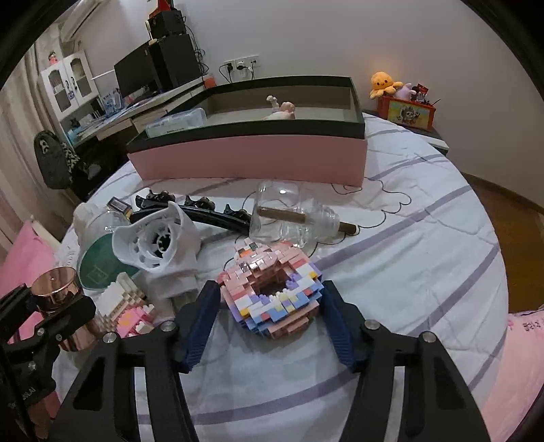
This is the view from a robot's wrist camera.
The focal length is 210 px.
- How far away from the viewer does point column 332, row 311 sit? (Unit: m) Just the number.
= 0.090
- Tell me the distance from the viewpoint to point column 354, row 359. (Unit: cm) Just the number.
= 6.0
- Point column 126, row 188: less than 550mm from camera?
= Yep
